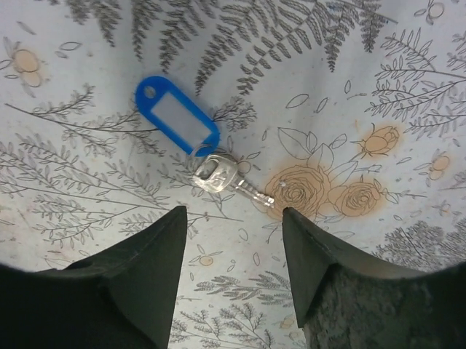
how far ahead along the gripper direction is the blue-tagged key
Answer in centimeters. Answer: The along-axis distance from the fingertips to the blue-tagged key works out to 3.7 centimeters.
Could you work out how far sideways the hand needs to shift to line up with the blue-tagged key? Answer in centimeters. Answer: The side offset from the fingertips to the blue-tagged key works out to 3.6 centimeters to the left.
